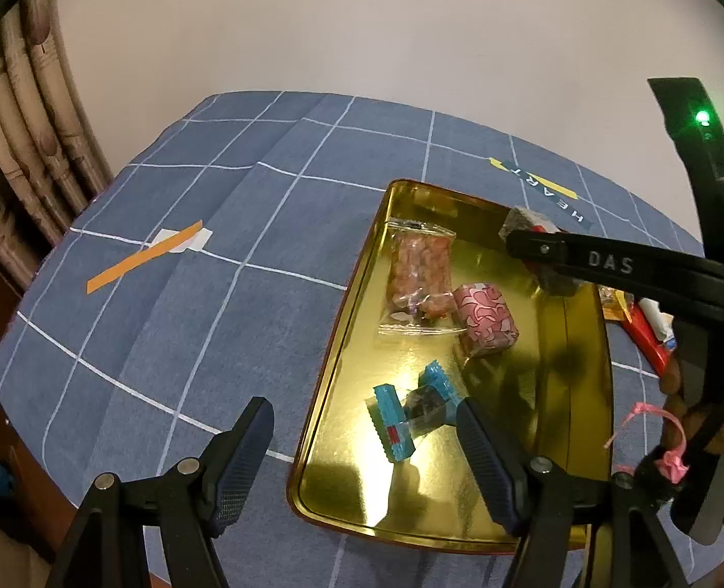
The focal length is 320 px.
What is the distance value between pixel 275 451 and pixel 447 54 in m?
0.513

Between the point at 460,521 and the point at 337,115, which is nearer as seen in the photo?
the point at 460,521

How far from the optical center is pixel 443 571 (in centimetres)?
12.8

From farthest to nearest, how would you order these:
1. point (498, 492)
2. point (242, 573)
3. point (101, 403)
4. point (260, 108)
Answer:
point (260, 108) → point (101, 403) → point (242, 573) → point (498, 492)

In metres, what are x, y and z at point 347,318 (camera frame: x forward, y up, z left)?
(0.171, -0.013, 0.008)

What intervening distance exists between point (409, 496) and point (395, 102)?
1.681 feet

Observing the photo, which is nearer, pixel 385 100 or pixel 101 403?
pixel 101 403

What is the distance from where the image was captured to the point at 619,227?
329 millimetres

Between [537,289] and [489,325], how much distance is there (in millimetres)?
92

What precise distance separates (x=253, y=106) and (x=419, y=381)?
18.62 inches

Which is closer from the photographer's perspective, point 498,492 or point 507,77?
point 498,492

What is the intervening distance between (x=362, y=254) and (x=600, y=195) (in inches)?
16.89

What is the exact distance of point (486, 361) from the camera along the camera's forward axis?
0.684 feet

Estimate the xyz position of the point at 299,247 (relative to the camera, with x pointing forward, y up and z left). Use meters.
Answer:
(0.255, 0.038, 0.051)

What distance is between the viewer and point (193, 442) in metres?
0.164

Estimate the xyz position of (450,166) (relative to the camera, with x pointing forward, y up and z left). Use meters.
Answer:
(0.344, 0.154, -0.104)

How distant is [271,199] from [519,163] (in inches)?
12.91

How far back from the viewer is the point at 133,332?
203 millimetres

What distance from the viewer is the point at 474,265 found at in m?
0.255

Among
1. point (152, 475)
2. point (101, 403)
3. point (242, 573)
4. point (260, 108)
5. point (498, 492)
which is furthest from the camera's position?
point (260, 108)

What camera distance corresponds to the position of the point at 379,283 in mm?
233

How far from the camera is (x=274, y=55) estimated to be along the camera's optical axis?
0.400m

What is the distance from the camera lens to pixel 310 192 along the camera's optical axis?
11.72 inches
